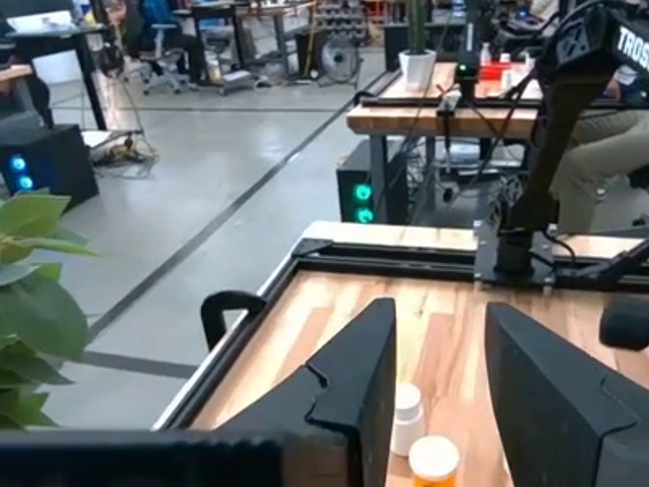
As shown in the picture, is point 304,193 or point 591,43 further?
point 304,193

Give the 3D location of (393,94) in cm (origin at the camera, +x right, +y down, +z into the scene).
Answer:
(27.8, -59.0, 206.6)

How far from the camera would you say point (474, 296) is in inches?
31.48

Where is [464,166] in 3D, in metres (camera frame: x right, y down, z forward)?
(0.825, -0.451, 2.994)

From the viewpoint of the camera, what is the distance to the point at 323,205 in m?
3.381

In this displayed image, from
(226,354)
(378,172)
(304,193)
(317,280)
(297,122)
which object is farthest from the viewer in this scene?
(297,122)

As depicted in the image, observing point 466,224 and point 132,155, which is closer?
point 466,224

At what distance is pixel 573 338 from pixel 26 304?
26.09 inches

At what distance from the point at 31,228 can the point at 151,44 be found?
635.4 centimetres

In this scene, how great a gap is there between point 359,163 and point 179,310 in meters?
1.066

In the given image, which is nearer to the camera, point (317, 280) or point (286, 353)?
point (286, 353)

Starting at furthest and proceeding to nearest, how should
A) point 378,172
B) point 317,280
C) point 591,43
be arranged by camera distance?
point 378,172 → point 317,280 → point 591,43

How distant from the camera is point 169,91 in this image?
21.614ft

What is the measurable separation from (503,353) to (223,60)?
271.97 inches

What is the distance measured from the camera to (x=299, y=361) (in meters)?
0.721

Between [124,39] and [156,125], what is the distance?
3.766 feet

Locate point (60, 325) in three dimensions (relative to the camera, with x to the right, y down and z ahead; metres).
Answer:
(-0.094, 0.030, 0.204)

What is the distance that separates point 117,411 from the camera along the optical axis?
1.959 meters

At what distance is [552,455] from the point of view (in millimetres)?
68

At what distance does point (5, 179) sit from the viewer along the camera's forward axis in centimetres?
355.1

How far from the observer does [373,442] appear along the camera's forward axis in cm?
8.0

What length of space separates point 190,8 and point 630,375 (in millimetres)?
6235

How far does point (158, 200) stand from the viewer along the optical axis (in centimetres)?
372.9
